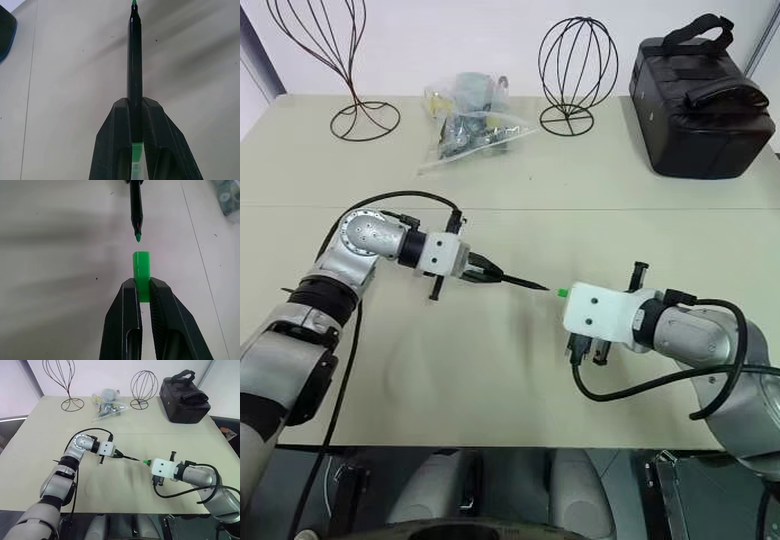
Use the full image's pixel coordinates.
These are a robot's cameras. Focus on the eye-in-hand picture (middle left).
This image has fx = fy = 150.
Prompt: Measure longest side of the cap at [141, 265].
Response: 3.3cm

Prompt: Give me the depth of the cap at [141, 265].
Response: 9.5cm

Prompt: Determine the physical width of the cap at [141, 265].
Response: 1.0cm

